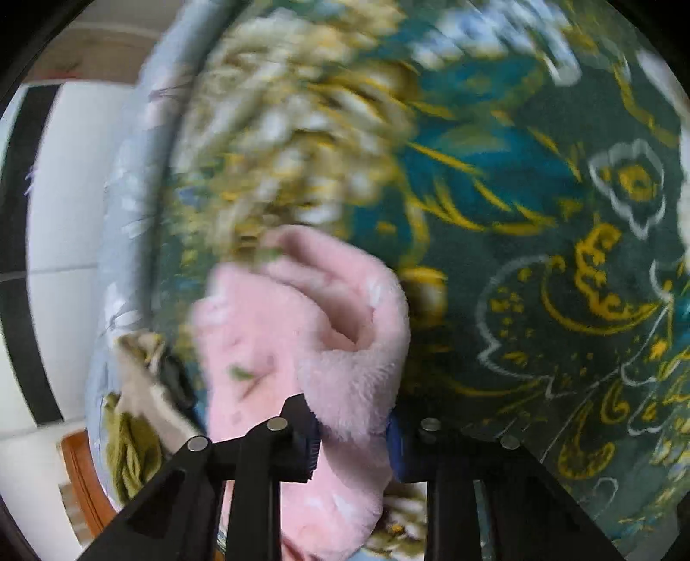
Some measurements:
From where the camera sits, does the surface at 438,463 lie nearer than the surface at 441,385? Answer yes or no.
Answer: Yes.
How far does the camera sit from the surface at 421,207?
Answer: About 134 mm.
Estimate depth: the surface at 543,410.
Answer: The depth is 102 mm.
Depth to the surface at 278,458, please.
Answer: Approximately 67 mm.
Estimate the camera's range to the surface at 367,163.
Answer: Depth: 149 mm.
